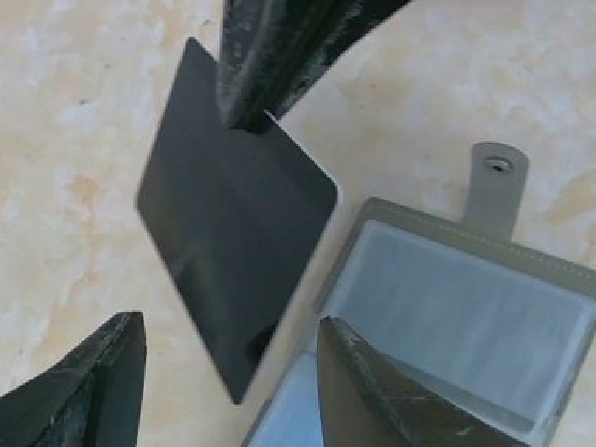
Operator: Distance, the spot at pixel <317, 219> to the spot at pixel <343, 280> (mm)? Roughly is fine.
Robot: about 163 mm
Operator: Can you estimate how far the spot at pixel <27, 146> is from the spot at pixel <522, 356> (mm)? Roughly is fine.
Robot: about 282 mm
Operator: depth of the spot at pixel <469, 188>
Give it in mm. Roughly is fine.
Robot: about 298 mm
Operator: Estimate depth: the spot at pixel <27, 146>. Give it in mm. Roughly is fine.
Robot: about 374 mm
